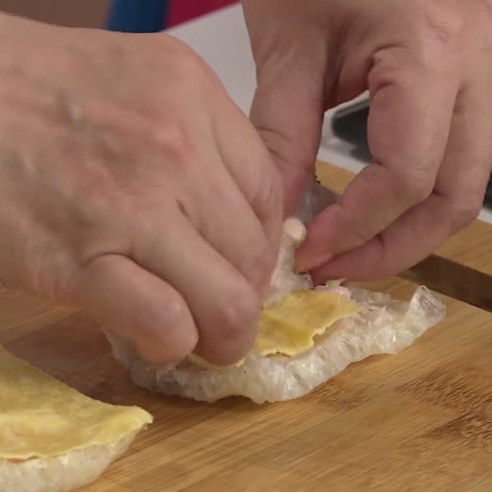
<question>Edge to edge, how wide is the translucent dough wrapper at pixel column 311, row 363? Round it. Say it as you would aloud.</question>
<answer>Eight centimetres.</answer>
